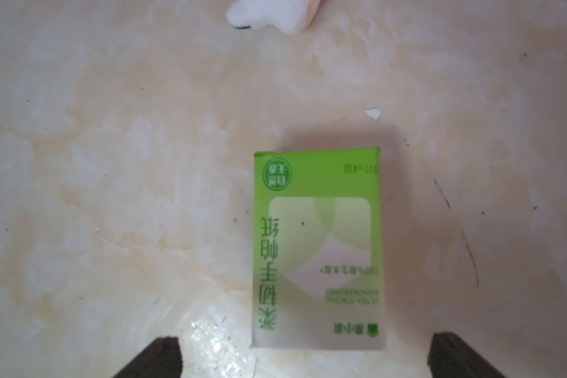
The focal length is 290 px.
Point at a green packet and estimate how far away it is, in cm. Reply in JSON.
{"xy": [317, 199], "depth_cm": 11.3}
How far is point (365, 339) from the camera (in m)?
0.107
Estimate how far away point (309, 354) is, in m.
0.135
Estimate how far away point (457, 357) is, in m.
0.082
